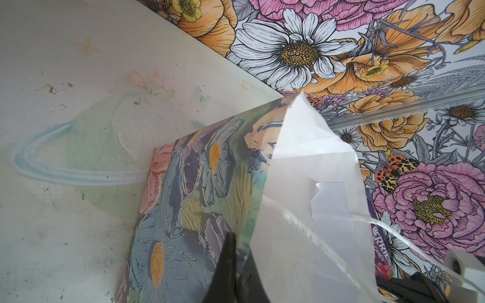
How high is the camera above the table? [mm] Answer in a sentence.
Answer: It's 310 millimeters up.
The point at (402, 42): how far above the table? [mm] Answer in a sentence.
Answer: It's 314 millimeters up.
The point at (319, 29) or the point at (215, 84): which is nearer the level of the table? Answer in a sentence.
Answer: It's the point at (215, 84).
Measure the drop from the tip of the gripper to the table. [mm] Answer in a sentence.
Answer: I'd estimate 233 millimeters.
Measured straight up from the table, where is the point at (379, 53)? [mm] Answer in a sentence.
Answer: Its height is 270 millimeters.
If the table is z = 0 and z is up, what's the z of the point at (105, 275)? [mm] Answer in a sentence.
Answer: Its height is 0 millimeters.
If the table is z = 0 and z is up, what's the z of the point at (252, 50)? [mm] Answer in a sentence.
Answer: Its height is 53 millimeters.
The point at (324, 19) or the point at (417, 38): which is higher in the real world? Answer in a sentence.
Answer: The point at (417, 38) is higher.
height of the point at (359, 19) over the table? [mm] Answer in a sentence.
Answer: It's 260 millimeters up.
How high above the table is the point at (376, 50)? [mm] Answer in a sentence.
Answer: It's 266 millimeters up.
